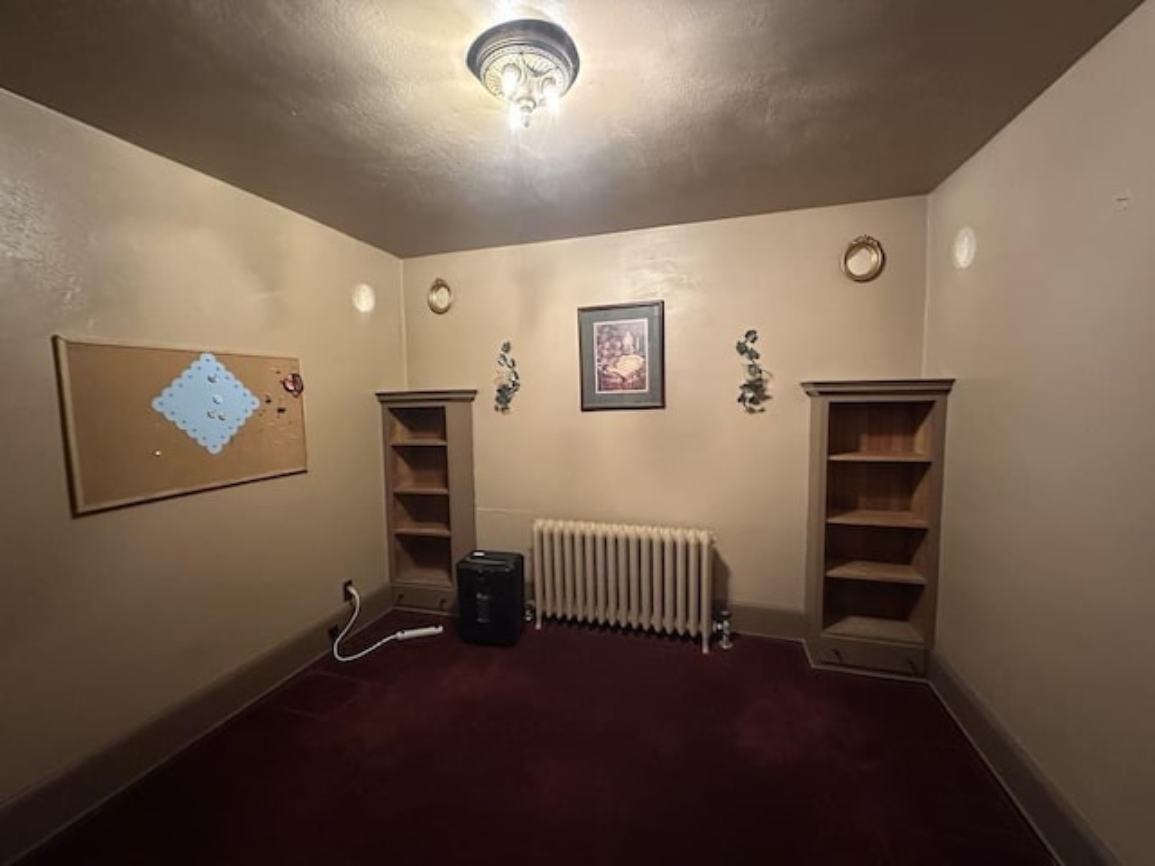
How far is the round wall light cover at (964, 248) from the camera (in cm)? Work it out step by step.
Endpoints: (964, 226), (964, 269)
Real span ≈ 18.7 cm
Span in the image = 269 - 226 = 43 px
Focal length ≈ 450 px
Depth = focal length * real span / span in the image = 450 * 18.7 / 43 = 195.7 cm
